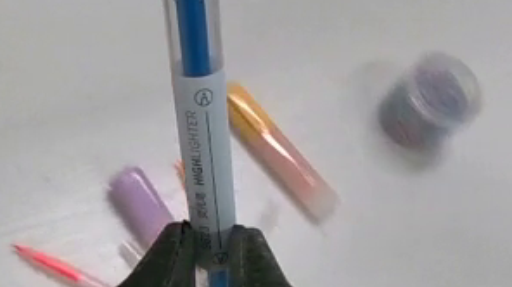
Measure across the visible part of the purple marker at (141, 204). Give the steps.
Physical size ≈ 2.8 cm
Edges: (123, 217), (159, 192)
Apparent size = √((159 - 123)² + (217 - 192)²) = 44 px
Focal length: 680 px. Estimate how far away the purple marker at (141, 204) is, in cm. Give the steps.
Distance from the camera = focal length · physical size / apparent size = 680 · 2.8 / 44 = 43.3 cm
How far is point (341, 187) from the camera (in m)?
0.502
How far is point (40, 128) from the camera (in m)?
0.451
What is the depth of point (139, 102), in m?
0.478
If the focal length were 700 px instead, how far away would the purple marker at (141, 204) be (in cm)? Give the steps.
Distance from the camera = focal length · physical size / apparent size = 700 · 2.8 / 44 = 44.5 cm
